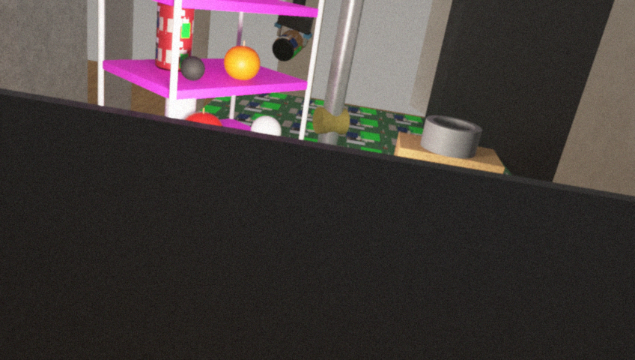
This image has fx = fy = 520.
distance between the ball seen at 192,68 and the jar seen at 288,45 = 0.92 m.
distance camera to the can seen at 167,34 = 0.95 m.
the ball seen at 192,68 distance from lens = 0.91 m.
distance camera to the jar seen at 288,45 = 1.78 m.
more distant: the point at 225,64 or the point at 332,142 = The point at 332,142.
